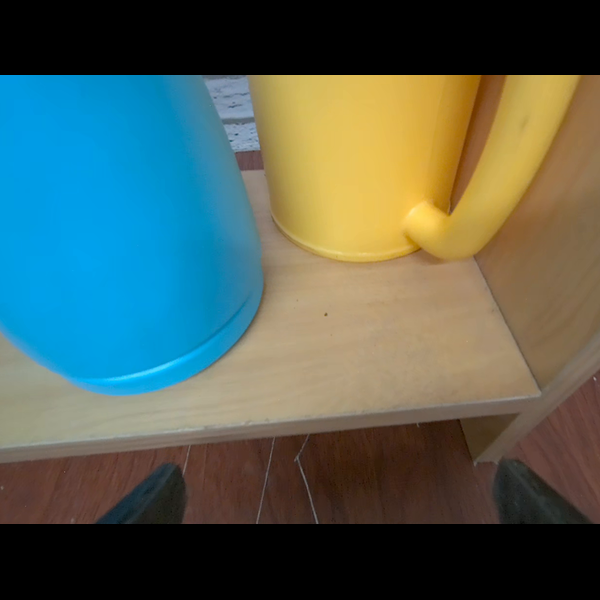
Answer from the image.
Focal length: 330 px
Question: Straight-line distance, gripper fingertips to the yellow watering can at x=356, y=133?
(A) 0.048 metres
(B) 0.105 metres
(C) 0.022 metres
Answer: B

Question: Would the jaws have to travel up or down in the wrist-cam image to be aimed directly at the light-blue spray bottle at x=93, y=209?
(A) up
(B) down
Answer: A

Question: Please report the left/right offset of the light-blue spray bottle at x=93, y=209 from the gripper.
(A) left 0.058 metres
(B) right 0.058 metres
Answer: A

